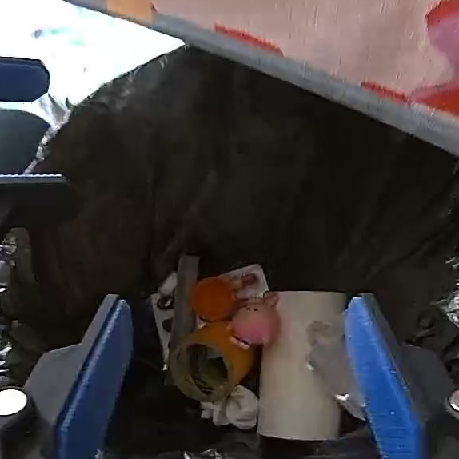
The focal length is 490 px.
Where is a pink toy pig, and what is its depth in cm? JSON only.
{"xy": [255, 323], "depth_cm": 31.3}
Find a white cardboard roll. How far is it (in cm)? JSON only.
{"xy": [295, 406], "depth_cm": 29.3}
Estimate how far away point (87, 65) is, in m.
0.49
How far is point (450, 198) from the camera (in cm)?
19.0
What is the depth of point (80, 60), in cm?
49.6
